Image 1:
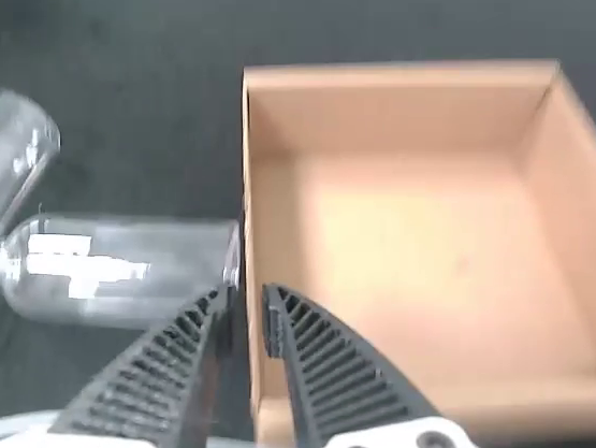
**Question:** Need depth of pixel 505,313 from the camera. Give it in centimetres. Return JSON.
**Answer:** {"value_cm": 23.0}

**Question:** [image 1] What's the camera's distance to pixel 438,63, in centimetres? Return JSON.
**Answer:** {"value_cm": 29.7}

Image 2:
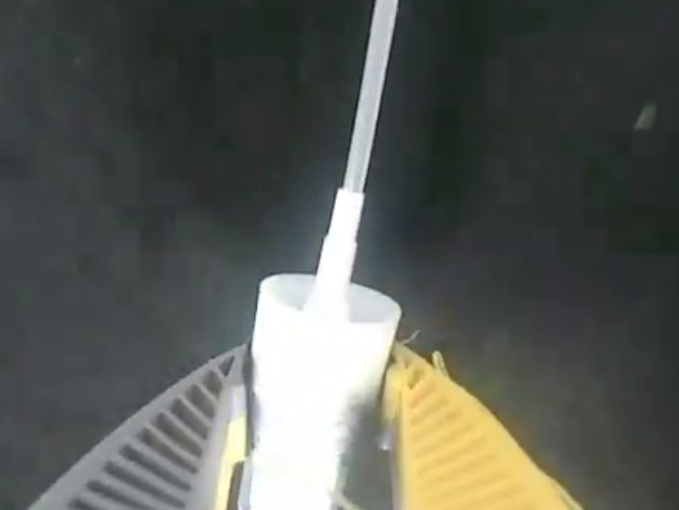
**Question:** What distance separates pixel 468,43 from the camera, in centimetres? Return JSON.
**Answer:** {"value_cm": 13.3}

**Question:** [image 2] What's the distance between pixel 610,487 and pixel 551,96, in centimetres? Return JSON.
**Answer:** {"value_cm": 9.3}

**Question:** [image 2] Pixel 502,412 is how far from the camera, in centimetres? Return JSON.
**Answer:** {"value_cm": 16.0}

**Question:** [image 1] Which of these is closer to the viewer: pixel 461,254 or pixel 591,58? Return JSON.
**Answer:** {"value": "pixel 461,254"}

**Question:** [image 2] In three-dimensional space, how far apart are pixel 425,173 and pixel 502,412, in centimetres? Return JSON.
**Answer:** {"value_cm": 5.9}

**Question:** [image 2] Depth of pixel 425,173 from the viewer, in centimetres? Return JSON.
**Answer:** {"value_cm": 14.2}

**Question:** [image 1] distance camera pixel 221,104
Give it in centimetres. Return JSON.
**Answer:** {"value_cm": 28.1}

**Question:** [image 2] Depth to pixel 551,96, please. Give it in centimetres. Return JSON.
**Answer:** {"value_cm": 13.5}

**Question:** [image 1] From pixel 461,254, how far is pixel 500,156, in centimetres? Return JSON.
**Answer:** {"value_cm": 6.7}

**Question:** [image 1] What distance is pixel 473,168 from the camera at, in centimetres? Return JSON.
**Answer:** {"value_cm": 27.2}

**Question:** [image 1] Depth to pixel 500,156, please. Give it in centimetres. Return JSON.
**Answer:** {"value_cm": 27.3}

